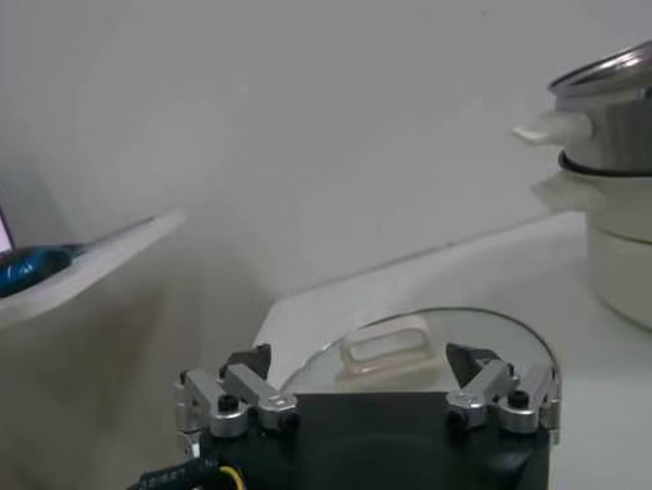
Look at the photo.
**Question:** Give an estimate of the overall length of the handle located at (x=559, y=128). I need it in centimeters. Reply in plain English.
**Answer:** Lengthwise, the handle located at (x=559, y=128) comes in at around 7 cm.

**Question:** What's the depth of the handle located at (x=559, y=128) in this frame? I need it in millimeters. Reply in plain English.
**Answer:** The handle located at (x=559, y=128) appears at a camera distance of 353 mm.

